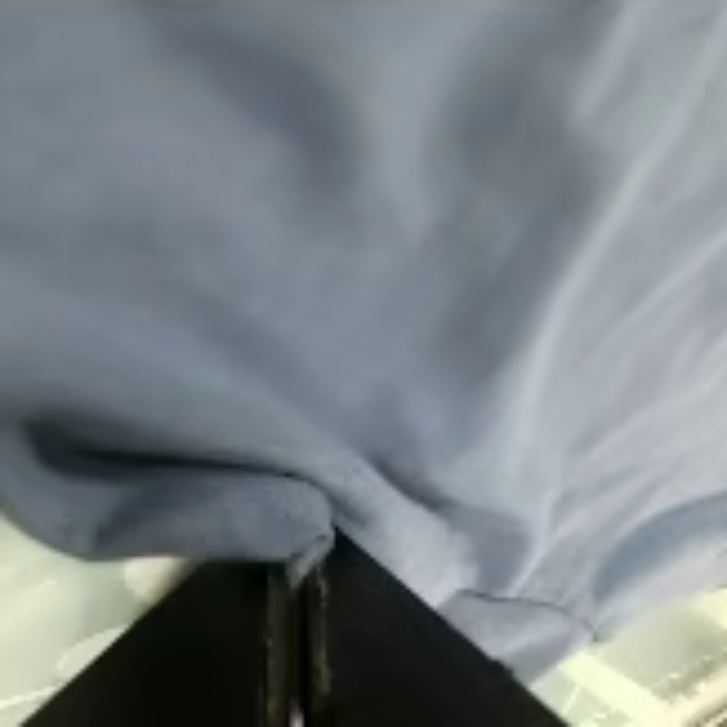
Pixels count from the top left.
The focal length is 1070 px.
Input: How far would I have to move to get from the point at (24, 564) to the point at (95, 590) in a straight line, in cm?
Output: 1.7 cm
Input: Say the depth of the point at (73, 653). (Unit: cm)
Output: 17.6 cm
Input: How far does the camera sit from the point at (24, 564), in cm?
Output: 15.6 cm
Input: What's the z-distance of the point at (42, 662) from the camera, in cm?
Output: 17.1 cm
